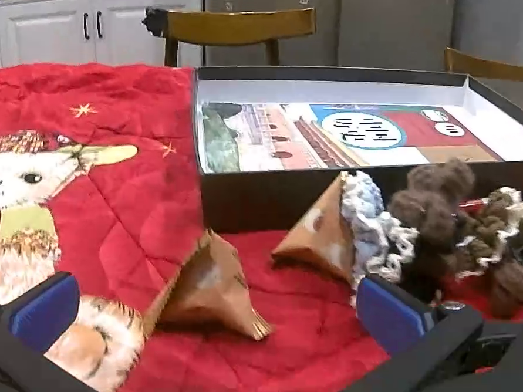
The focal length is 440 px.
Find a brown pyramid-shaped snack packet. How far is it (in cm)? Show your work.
Pixel: (208, 292)
Edge pixels: (173, 277), (258, 340)
Span in pixels = sqrt((258 - 173)**2 + (340 - 277)**2) = 106 px
Physical span ~ 4.8 cm
Distance = focal length * physical span / span in pixels = 440 * 4.8 / 106 = 19.9 cm
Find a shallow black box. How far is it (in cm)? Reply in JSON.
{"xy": [240, 202], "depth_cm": 25.7}
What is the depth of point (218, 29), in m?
1.155
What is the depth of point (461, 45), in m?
1.499
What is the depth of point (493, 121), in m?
0.406
